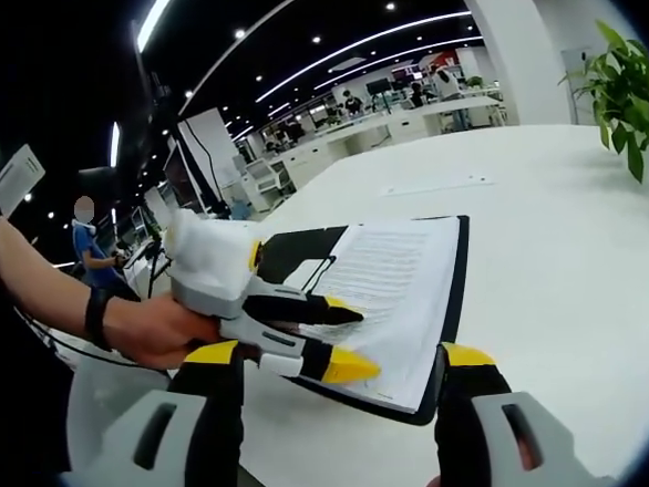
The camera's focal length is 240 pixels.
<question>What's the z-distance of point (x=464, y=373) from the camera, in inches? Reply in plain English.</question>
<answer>The camera sees point (x=464, y=373) at a depth of 4 in.</answer>
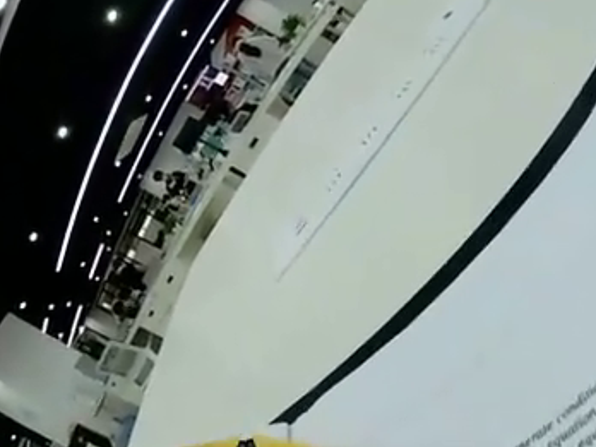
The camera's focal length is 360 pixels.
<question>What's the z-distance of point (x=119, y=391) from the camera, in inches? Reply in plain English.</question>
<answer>The camera sees point (x=119, y=391) at a depth of 109 in.</answer>
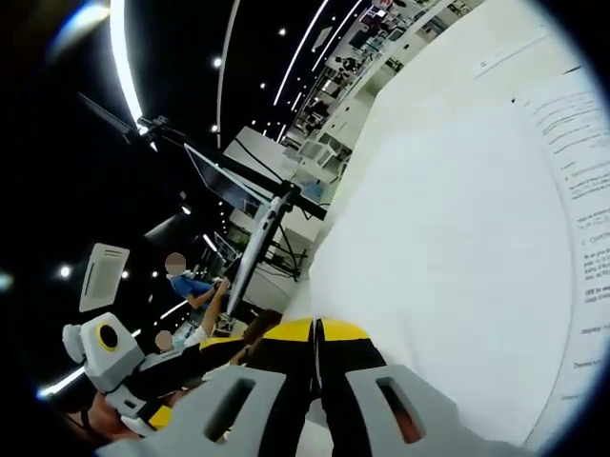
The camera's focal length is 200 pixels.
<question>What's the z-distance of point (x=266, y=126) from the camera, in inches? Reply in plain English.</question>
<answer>The camera sees point (x=266, y=126) at a depth of 189 in.</answer>
